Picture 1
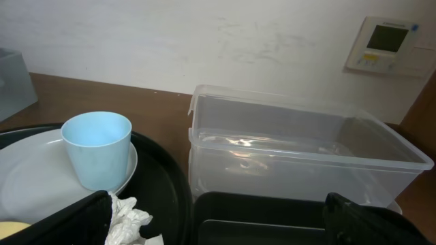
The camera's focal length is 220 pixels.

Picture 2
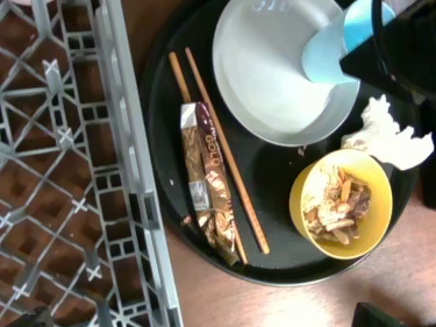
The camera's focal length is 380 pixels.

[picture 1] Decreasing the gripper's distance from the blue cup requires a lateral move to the left.
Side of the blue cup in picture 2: right.
